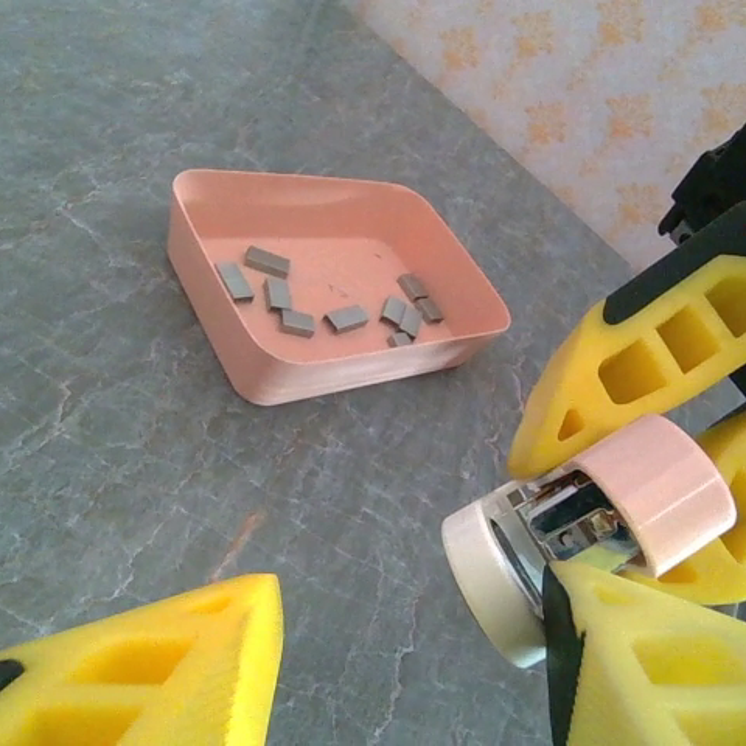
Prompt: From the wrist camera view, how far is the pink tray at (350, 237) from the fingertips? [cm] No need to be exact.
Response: The pink tray at (350, 237) is located 35 cm from the end effector's fingertips.

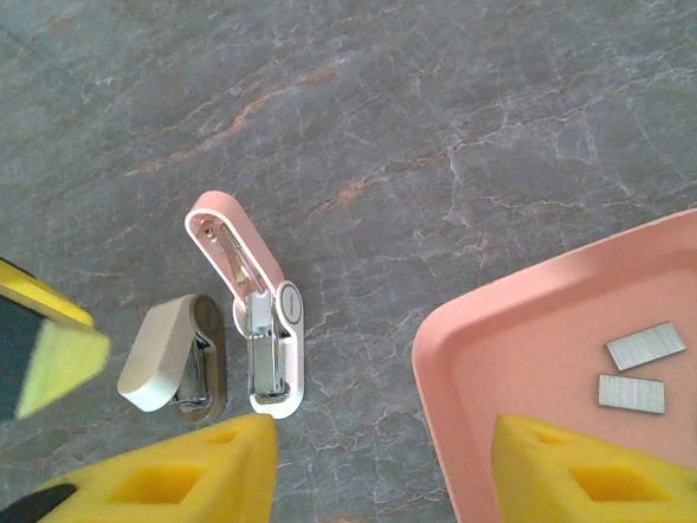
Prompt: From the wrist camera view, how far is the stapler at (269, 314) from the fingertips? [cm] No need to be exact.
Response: The stapler at (269, 314) is located 15 cm from the end effector's fingertips.

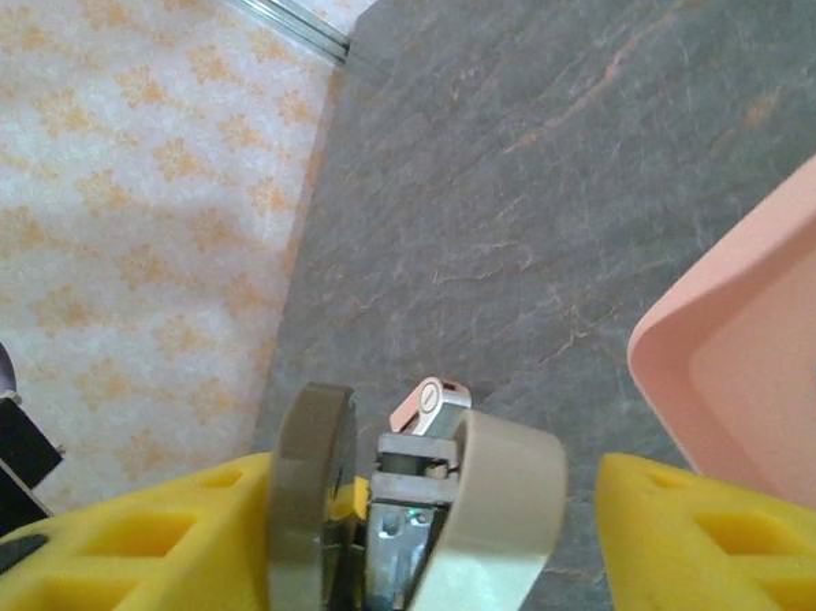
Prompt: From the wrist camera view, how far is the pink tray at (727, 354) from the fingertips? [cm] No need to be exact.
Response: The pink tray at (727, 354) is located 20 cm from the end effector's fingertips.

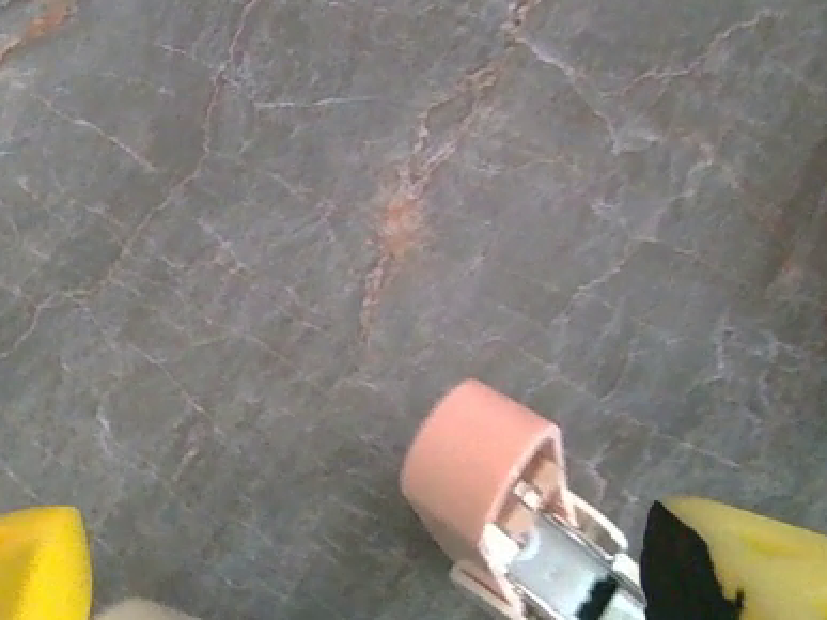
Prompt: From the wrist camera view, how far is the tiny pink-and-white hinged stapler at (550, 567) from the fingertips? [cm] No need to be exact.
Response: The tiny pink-and-white hinged stapler at (550, 567) is located 9 cm from the end effector's fingertips.

